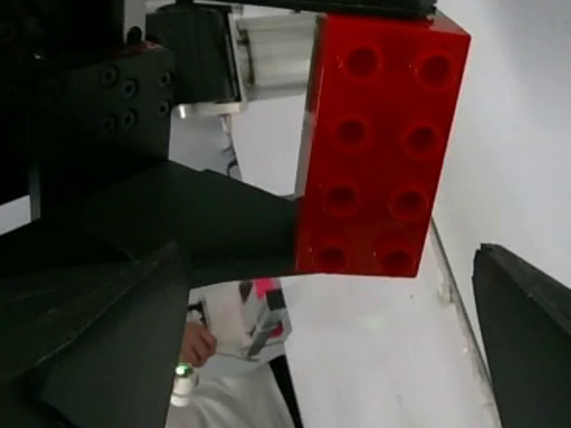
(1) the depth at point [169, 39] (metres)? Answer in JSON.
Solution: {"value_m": 0.427}
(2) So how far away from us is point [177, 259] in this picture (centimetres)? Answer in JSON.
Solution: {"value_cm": 14.0}
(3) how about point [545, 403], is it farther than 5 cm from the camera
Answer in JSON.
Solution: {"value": true}
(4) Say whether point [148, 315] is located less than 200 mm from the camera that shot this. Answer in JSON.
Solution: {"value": true}
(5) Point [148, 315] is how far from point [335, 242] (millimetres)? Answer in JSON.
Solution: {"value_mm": 47}
